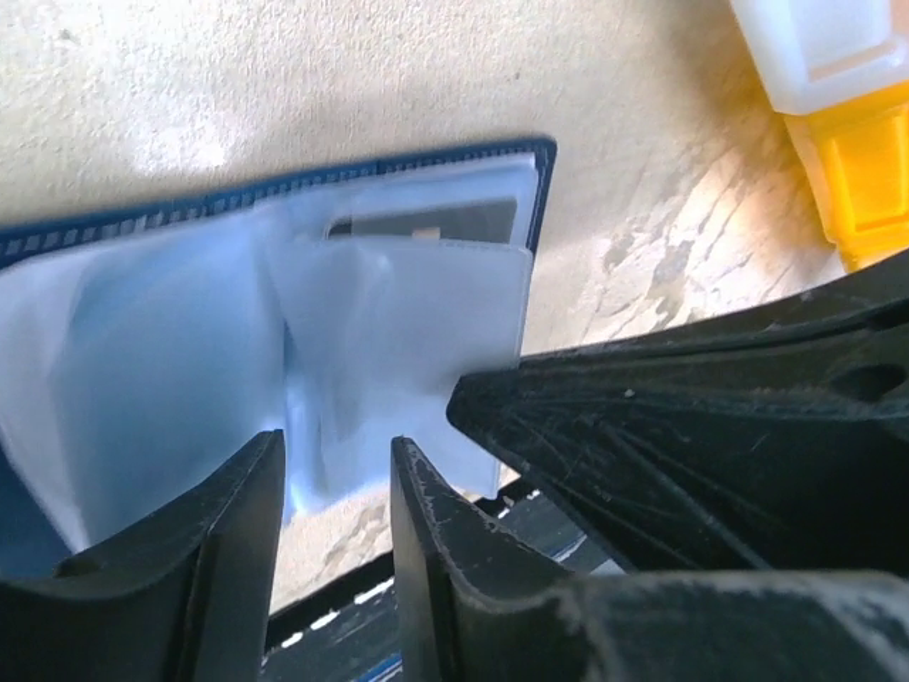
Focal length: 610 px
Q: How far to go forward till I'm level with the card holder located at 182,333? Give it in cm.
A: 0.7cm.
Q: In gripper-forward terms, how far away is the dark card located at 425,220 from the tips? Give it in cm.
A: 4.6cm.
Q: Does reaching the card holder located at 182,333 mean moving the hand left or right?
A: Left.
Q: left/right distance from the fingertips to the dark card located at 425,220
Give it in cm.
A: Right: 2.2cm.
Q: From this vantage point, how far off is the yellow bin located at 879,172? Give it in cm.
A: 21.4cm.
